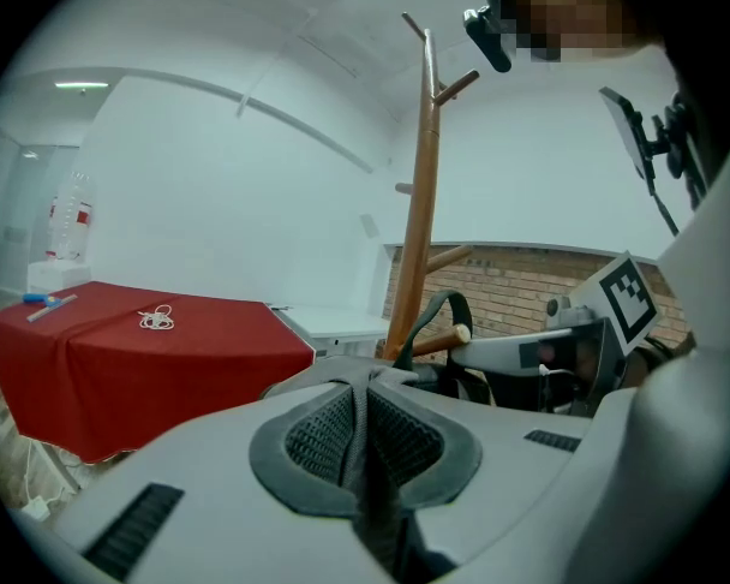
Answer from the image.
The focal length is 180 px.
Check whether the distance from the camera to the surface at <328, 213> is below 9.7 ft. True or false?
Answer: true
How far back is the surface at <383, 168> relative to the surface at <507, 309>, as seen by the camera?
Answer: 2.1 ft
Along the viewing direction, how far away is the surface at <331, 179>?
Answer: 4.3 ft
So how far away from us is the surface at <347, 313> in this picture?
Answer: 4.7 ft
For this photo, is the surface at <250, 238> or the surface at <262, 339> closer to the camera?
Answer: the surface at <262, 339>
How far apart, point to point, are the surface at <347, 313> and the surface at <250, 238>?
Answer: 2.9 ft
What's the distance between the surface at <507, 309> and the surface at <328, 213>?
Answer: 4.7 ft
